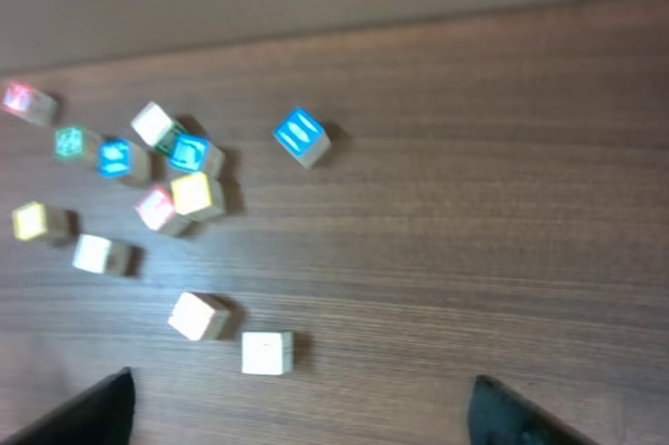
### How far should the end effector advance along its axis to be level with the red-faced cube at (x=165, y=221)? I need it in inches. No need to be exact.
10 in

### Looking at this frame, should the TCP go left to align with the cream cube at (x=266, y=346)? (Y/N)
Y

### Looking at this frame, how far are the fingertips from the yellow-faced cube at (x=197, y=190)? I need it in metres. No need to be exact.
0.28 m

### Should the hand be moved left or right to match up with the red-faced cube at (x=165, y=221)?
left

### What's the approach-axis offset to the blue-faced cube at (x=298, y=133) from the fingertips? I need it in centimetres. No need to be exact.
27 cm

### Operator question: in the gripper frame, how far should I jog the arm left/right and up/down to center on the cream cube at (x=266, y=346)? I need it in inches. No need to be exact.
1 in to the left, 5 in down

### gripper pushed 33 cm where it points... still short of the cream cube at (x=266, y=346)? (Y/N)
N

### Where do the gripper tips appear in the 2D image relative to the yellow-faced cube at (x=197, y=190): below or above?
below

